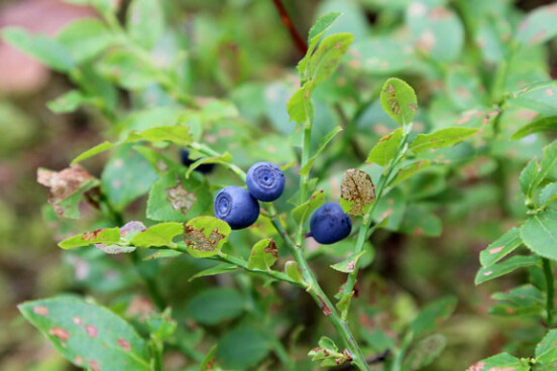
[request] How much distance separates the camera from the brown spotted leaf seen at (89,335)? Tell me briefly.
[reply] Roughly 164 mm.
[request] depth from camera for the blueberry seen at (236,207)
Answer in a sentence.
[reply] I'd estimate 152 mm.
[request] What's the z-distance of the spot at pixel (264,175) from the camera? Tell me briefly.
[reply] Roughly 154 mm from the viewpoint.
